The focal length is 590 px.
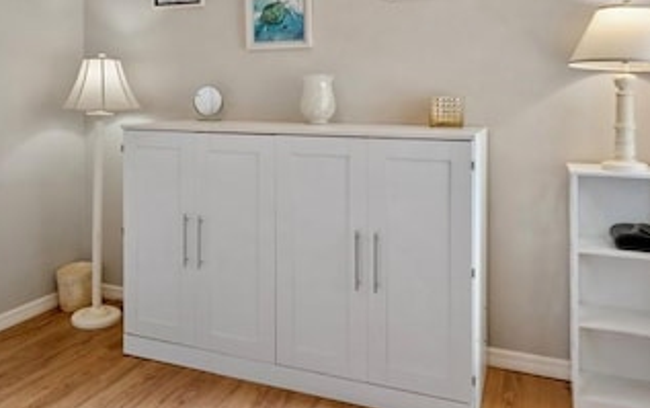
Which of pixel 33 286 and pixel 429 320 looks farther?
pixel 33 286

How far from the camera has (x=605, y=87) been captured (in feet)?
8.24

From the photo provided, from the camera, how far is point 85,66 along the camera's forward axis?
2951mm

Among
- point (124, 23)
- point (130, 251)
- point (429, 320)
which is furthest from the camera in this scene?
point (124, 23)

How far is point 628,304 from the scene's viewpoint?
2.57 metres

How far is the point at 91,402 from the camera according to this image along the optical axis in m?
2.37

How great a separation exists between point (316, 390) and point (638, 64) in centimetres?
174

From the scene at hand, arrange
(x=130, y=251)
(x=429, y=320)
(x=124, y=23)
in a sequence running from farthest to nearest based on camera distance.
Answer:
(x=124, y=23) → (x=130, y=251) → (x=429, y=320)

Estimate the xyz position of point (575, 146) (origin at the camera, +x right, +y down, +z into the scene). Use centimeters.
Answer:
(104, -25, 257)

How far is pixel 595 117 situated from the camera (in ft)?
8.32

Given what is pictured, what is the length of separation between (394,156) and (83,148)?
208cm

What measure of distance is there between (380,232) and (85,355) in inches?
60.7

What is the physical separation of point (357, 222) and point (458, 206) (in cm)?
39

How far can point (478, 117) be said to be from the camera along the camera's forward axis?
8.76ft

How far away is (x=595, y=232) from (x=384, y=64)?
115 centimetres

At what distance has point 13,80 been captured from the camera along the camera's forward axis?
2.90 meters

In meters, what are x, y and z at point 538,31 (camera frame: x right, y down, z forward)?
(0.90, -0.74, 2.56)

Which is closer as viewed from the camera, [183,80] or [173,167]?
[173,167]

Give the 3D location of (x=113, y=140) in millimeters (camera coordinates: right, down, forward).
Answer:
(-1243, -375, 3337)

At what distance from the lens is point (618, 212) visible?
255cm

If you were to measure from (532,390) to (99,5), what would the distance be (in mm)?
2988

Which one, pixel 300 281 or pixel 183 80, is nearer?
pixel 300 281

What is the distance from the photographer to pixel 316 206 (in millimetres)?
2408
